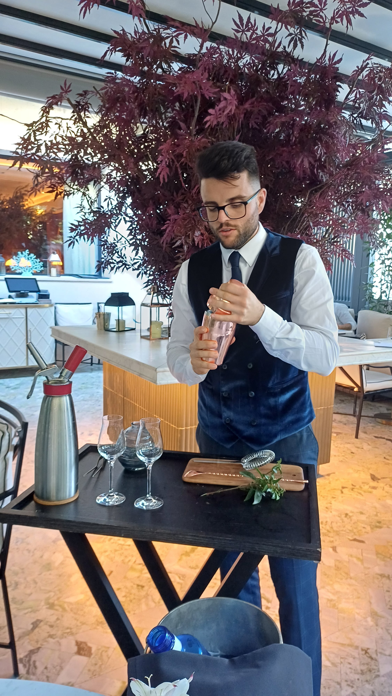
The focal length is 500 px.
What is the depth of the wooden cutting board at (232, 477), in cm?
130.1
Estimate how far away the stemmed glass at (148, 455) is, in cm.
124.5
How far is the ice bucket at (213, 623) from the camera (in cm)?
100.7
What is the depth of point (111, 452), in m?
1.26
